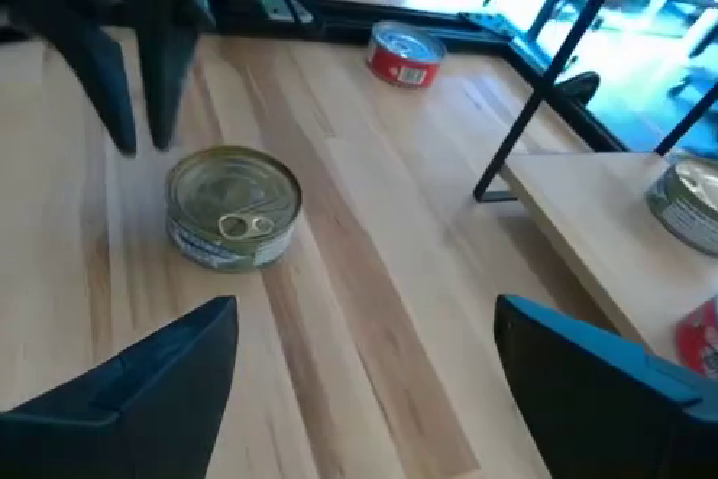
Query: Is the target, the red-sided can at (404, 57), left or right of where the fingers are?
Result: right
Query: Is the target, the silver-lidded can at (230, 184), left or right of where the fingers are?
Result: left
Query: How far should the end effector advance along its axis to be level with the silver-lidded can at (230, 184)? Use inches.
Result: 7.7
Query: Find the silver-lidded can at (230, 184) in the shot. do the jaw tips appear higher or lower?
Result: Lower
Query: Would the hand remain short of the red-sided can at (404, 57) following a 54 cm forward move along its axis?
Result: Nope
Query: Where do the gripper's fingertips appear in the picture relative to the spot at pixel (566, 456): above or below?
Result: Above
